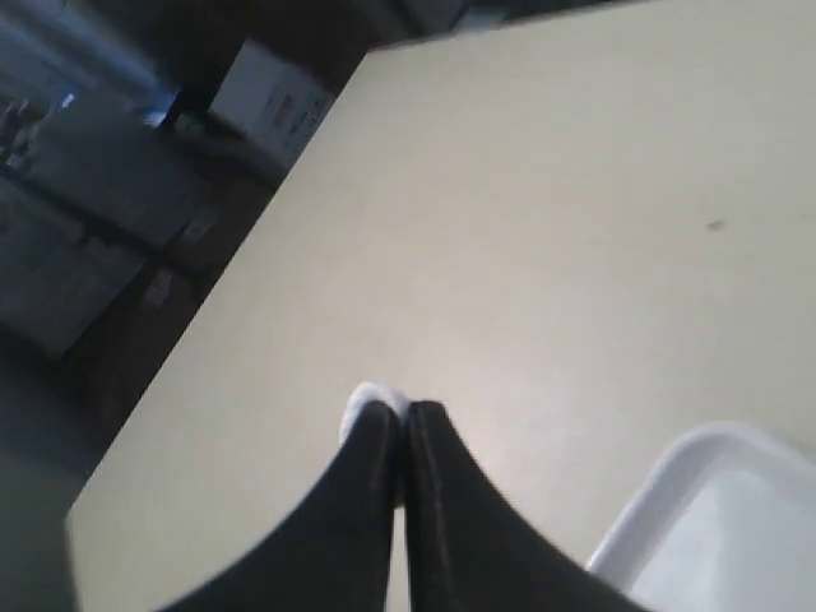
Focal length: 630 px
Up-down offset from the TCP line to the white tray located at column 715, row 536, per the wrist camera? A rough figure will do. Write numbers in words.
Down one hundred twenty-eight millimetres

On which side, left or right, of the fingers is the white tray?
Right

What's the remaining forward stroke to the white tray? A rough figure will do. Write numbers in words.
One hundred fifteen millimetres

